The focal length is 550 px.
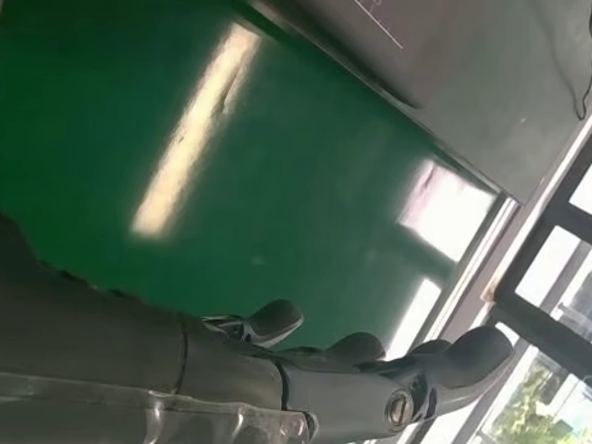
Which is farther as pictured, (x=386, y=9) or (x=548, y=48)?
(x=548, y=48)

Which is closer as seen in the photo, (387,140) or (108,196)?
(108,196)

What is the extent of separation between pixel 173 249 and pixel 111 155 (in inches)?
2.89

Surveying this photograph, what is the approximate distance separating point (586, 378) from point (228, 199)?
238.6 cm

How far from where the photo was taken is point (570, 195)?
2.396m

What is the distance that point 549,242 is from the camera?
2.429 meters

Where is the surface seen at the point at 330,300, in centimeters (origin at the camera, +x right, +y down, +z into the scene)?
(3.0, 6.5, 45.3)

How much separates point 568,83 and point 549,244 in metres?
2.105

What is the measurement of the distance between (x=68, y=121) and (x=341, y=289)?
0.265m

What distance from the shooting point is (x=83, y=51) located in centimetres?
24.3

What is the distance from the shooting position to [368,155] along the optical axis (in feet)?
1.307

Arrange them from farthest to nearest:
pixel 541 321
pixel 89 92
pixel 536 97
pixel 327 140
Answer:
pixel 541 321
pixel 536 97
pixel 327 140
pixel 89 92

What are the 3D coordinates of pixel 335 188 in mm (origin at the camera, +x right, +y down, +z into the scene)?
(29, -24, 393)

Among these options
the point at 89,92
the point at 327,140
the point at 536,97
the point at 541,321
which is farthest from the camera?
the point at 541,321

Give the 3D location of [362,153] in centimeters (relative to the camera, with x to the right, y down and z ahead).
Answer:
(4.9, -5.0, 39.2)

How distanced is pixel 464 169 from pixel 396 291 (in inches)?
5.20

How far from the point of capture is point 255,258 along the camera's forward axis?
375 millimetres

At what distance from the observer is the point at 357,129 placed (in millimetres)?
377

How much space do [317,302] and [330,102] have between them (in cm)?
17.0

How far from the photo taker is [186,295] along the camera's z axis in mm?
350

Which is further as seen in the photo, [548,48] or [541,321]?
[541,321]

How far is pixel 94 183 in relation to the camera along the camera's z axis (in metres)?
0.278

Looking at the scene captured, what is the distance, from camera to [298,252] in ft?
1.310
